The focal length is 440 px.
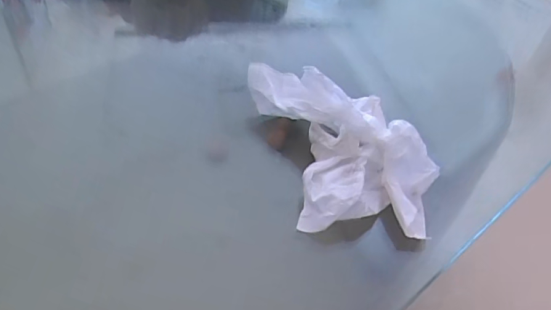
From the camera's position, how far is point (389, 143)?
0.445 meters

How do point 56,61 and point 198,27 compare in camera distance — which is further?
point 56,61

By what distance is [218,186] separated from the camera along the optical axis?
1.111 meters

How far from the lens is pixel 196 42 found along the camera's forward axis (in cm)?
166.1

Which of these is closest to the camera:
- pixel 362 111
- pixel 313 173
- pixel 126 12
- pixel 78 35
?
pixel 313 173

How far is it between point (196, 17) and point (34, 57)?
0.837m

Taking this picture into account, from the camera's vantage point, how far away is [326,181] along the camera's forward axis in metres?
0.438

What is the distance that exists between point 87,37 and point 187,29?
0.486m

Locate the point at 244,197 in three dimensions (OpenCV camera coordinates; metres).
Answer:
(-0.077, 0.109, 1.120)

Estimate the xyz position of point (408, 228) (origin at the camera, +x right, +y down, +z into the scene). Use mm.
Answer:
(124, 69, 418)

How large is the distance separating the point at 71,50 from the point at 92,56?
0.087 metres

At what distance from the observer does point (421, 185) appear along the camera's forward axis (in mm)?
450

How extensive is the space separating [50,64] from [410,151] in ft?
5.785

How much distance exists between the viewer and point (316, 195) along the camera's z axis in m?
0.423

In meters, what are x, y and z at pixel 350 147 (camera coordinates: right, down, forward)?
(0.078, -0.007, 0.463)

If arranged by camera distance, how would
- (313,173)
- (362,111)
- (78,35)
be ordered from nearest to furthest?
(313,173)
(362,111)
(78,35)

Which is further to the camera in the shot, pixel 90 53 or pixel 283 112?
pixel 90 53

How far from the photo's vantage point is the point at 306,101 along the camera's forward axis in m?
0.487

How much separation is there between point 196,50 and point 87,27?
1.353 ft

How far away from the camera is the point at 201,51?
1.707 metres

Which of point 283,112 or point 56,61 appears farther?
point 56,61

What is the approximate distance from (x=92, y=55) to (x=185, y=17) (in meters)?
0.603

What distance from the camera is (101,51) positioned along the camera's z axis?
1734 millimetres
